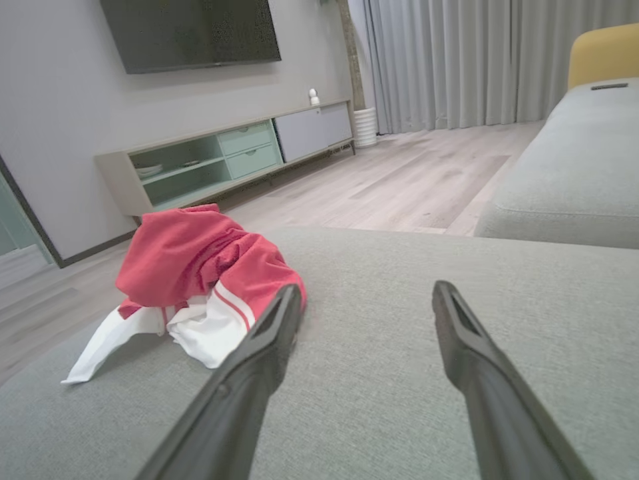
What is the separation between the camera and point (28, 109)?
1.746 m

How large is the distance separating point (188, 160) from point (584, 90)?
2.314 m

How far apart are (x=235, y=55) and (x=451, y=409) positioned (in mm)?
2762

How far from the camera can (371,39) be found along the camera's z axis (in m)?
3.727

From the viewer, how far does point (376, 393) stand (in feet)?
0.686

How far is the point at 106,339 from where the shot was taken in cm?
35.8

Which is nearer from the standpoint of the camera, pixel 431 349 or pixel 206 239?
pixel 431 349

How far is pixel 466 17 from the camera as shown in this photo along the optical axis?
3.057 meters

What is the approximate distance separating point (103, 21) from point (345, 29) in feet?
6.654

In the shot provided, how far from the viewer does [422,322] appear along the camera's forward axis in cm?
25.8

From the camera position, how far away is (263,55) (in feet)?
8.723

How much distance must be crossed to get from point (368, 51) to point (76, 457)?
4227mm

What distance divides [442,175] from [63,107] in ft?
6.799

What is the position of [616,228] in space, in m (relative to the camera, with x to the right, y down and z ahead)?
(0.444, -0.020, 0.437)

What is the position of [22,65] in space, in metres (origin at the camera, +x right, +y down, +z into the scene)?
(-1.396, -0.818, 1.715)

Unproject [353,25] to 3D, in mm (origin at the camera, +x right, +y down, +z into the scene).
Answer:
(333, -2071, 3294)

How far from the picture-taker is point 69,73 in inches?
73.05

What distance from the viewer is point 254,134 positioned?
2.347 meters

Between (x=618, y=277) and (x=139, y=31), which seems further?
(x=139, y=31)

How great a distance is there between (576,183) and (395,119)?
12.086 ft

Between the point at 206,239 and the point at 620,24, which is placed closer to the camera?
the point at 206,239

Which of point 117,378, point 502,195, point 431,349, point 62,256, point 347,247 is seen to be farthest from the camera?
point 62,256

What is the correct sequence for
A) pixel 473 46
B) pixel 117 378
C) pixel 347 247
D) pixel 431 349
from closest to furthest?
1. pixel 431 349
2. pixel 117 378
3. pixel 347 247
4. pixel 473 46
